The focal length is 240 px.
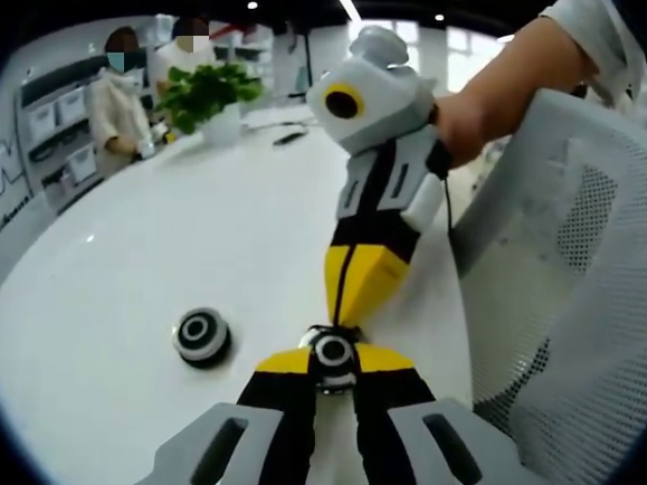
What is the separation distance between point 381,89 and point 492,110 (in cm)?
13.1

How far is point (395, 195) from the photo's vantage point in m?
0.129

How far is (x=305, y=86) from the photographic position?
1.677m

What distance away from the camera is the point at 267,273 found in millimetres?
201

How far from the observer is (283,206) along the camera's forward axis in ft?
0.969

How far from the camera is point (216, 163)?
19.73 inches

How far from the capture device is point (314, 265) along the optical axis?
0.205m

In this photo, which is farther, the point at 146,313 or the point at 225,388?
the point at 146,313

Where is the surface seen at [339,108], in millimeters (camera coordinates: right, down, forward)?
(10, -87, 138)

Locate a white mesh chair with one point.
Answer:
[570, 300]

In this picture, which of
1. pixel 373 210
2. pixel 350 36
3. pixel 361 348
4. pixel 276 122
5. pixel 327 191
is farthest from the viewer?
pixel 350 36

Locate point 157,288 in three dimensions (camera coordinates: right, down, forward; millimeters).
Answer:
(-164, 46, 190)

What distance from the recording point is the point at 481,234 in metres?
0.198

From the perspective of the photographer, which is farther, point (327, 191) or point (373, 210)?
point (327, 191)

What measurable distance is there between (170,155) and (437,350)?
959 mm

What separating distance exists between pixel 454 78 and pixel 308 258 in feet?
17.798

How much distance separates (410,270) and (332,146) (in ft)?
1.281

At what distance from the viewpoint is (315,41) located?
12.142ft
